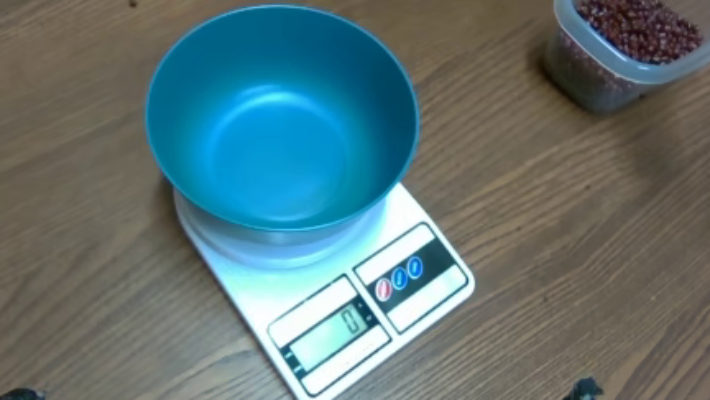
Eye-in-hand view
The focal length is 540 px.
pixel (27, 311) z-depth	0.342 meters
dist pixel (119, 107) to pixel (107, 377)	0.218 meters
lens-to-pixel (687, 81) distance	0.535 meters
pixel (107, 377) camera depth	0.331 meters
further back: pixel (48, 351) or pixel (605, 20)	pixel (605, 20)
